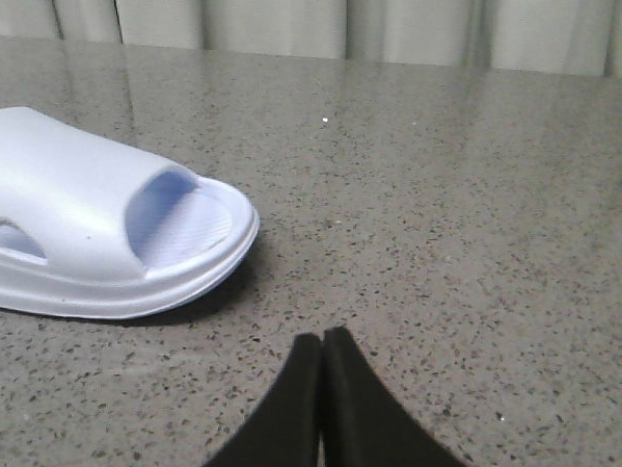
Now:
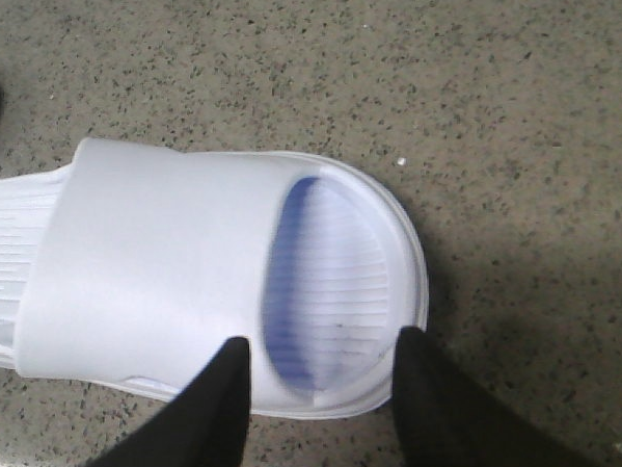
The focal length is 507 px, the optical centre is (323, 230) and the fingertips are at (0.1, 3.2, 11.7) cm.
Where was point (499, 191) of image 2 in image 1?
[317, 231]
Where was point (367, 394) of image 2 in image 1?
[191, 272]
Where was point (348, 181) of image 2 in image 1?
[220, 184]
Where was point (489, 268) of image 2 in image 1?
[301, 262]
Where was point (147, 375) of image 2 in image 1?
[13, 220]
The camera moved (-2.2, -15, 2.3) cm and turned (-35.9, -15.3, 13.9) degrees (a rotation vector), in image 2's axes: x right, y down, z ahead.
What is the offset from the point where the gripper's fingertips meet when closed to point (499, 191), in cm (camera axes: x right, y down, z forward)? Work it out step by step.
In image 1: (317, 231)
Lens distortion: small
Without the rotation = (317, 231) rotated by (35.9, 15.3, -13.9) degrees = (427, -159)
Shift in y = -159 - 191 = -350 px
Pixels from centre = -159 - 230 = -389 px
Depth = (focal length · move down - pixels from centre · move ahead) / shift = (507 · (-15) - (-389) · 2.3) / (-350) = (-7605 - (-894.7)) / (-350) = -6710.3 / (-350) = 19.2 cm
Right of the camera = (x - centre x) · depth / focal length = (499 - 323) · 19.2 / 507 = 6.7 cm
Down from the camera = (y - centre y) · depth / focal length = (191 - 230) · 19.2 / 507 = -1.5 cm
Offset = (right, down, depth) - fingertips = (6.7, -1.5, 19.2) - (0.1, 3.2, 11.7) = (6.6, -4.7, 7.5) cm
Between the fingers? no
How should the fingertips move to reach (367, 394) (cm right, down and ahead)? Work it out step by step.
In image 1: (191, 272)
Lens distortion: small
Without the rotation = (191, 272) rotated by (35.9, 15.3, -13.9) degrees = (296, -51)
Shift in y = -51 - 394 = -445 px
Pixels from centre = -51 - 230 = -281 px
Depth = (focal length · move down - pixels from centre · move ahead) / shift = (507 · (-15) - (-281) · 2.3) / (-445) = (-7605 - (-646.3)) / (-445) = -6958.7 / (-445) = 15.6 cm
Right of the camera = (x - centre x) · depth / focal length = (367 - 323) · 15.6 / 507 = 1.4 cm
Down from the camera = (y - centre y) · depth / focal length = (394 - 230) · 15.6 / 507 = 5.0 cm
Offset = (right, down, depth) - fingertips = (1.4, 5.0, 15.6) - (0.1, 3.2, 11.7) = (1.3, 1.8, 3.9) cm
Between the fingers? no
